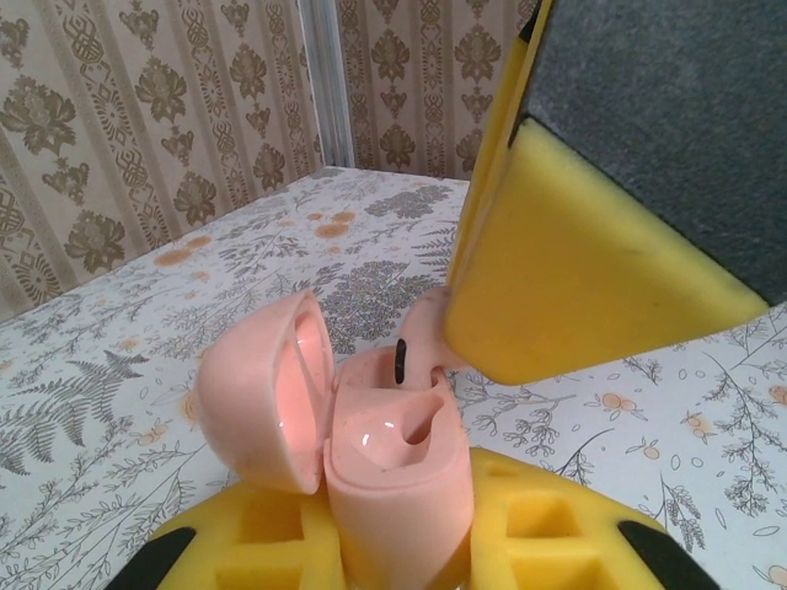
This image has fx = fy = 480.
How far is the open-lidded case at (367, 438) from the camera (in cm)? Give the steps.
Real span ≈ 3.4 cm
Edges: (217, 454), (464, 429)
Span in the image = √((464 - 217)² + (454 - 429)²) = 248 px
Distance = focal length × real span / span in the image = 480 × 3.4 / 248 = 6.6 cm
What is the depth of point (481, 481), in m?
0.07
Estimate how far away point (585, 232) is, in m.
0.06
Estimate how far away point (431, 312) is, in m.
0.08
